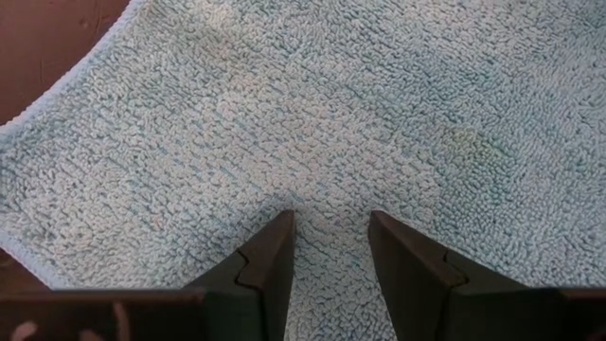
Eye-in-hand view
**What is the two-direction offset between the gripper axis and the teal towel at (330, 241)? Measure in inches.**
0.0 inches left / 0.2 inches down.

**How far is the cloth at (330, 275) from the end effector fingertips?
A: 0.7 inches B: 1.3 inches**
A: 0.7 inches

